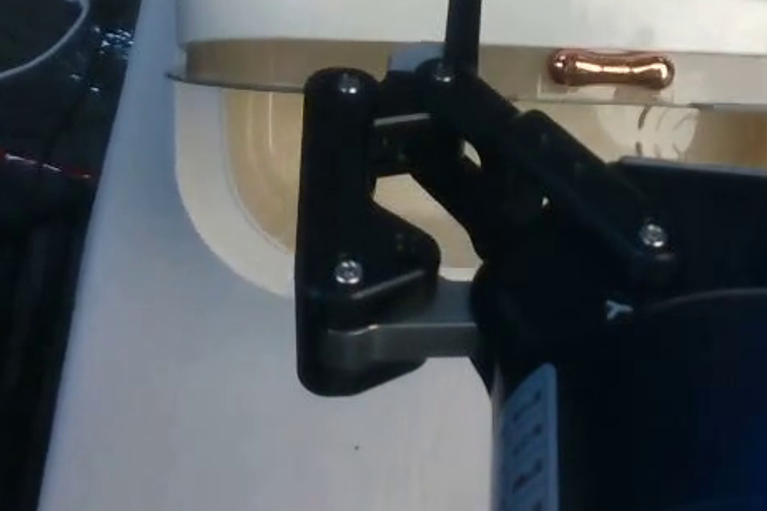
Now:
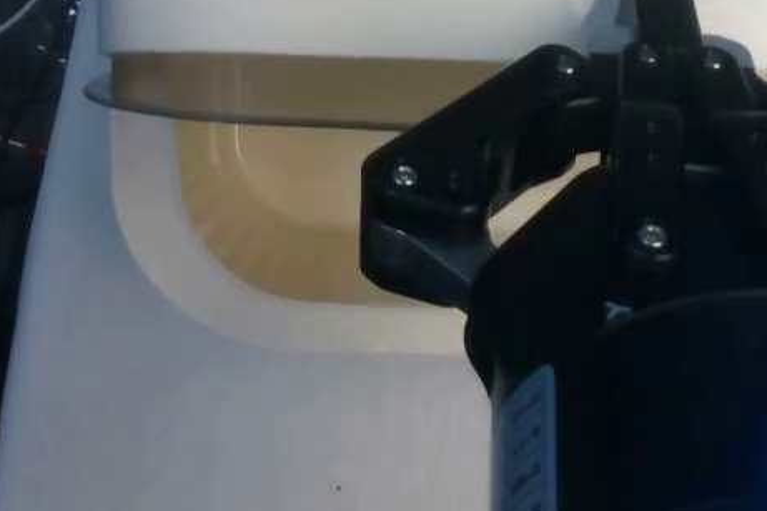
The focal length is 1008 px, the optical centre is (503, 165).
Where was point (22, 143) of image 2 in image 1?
[57, 167]
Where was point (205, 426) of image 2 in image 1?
[241, 387]
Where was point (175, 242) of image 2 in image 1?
[227, 200]
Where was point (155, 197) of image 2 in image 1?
[211, 162]
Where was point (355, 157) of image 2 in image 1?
hidden
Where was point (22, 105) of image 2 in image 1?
[57, 130]
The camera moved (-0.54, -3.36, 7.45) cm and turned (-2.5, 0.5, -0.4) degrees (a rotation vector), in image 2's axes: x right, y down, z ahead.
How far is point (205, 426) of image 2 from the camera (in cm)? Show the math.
Match in image 1: (241, 387)
Lens distortion: small
With the camera's turn undone = (241, 387) rotated by (2.5, -0.5, 0.4) degrees = (232, 340)
Shift in y = 340 - 426 = -86 px
Pixels from centre = 340 - 165 = 175 px
Depth = (focal length * move down - pixels from centre * move ahead) / shift = (1008 * (-3.36) - 175 * 7.45) / (-86) = (-3386.88 - 1303.75) / (-86) = -4690.63 / (-86) = 54.5 cm
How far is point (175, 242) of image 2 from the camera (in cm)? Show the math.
Match in image 1: (227, 200)
Lens distortion: small
With the camera's turn undone = (227, 200) rotated by (2.5, -0.5, 0.4) degrees = (218, 154)
Shift in y = 154 - 242 = -88 px
Pixels from centre = 154 - 165 = -11 px
Depth = (focal length * move down - pixels from centre * move ahead) / shift = (1008 * (-3.36) - (-11) * 7.45) / (-88) = (-3386.88 - (-81.95)) / (-88) = -3304.93 / (-88) = 37.6 cm
